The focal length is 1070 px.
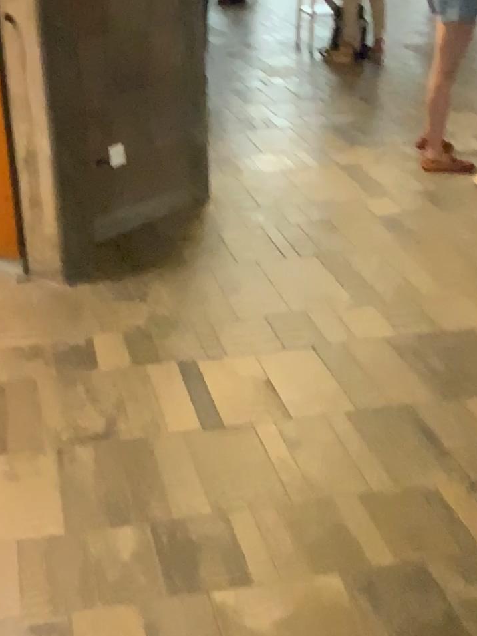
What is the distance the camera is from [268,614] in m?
2.31

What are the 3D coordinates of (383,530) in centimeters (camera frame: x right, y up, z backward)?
(36, -52, -262)

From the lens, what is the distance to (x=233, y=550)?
2546 mm

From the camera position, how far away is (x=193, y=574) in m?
2.45

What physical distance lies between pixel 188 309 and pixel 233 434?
104 centimetres

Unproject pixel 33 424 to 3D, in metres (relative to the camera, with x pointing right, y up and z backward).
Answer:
(-0.62, -0.32, -3.18)

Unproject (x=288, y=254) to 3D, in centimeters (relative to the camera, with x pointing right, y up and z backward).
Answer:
(21, 27, -459)

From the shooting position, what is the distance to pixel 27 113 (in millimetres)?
4043

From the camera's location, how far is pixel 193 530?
8.63ft

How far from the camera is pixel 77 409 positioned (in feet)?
10.7

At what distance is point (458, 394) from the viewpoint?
3327mm

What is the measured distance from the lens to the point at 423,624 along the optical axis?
227cm

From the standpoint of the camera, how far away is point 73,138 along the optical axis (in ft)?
14.1
